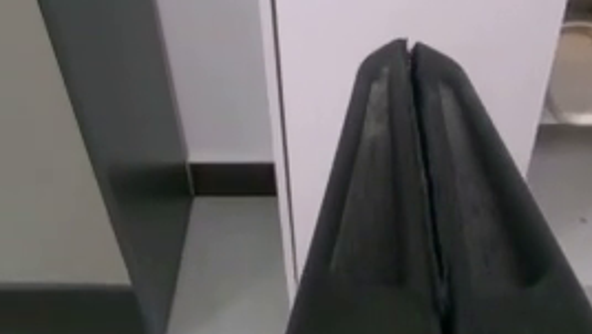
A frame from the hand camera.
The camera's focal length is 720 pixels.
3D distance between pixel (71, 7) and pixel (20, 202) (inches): 9.3
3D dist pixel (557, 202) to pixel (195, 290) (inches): 19.7
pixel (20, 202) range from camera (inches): 30.7
